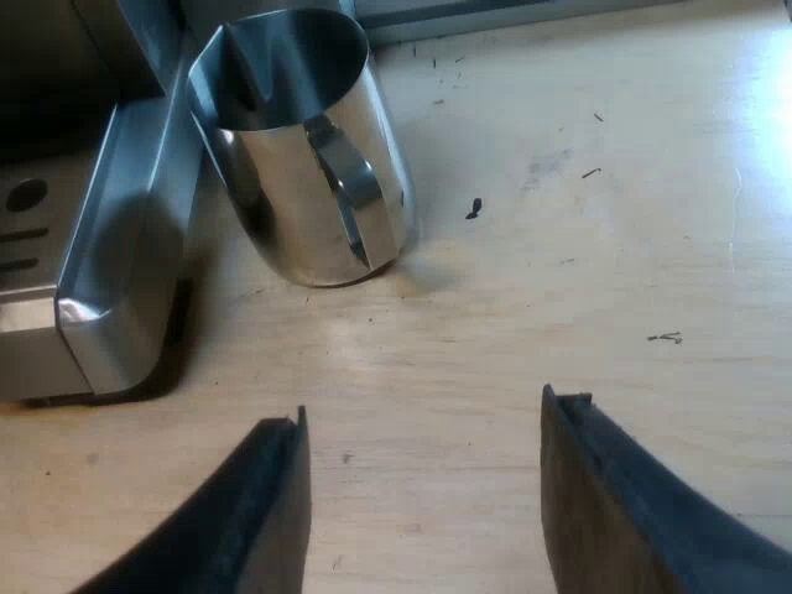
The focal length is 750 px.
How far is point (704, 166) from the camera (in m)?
0.339
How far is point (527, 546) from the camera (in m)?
0.257
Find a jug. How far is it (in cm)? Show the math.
Location: (309, 161)
Opposite edges: (221, 174), (388, 123)
Apparent size = √((388 − 221)² + (174 − 123)²) = 175 px
Actual size ≈ 6.9 cm
Distance from the camera = focal length × actual size ÷ apparent size = 750 × 6.9 ÷ 175 = 29.6 cm
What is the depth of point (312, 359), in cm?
31.8
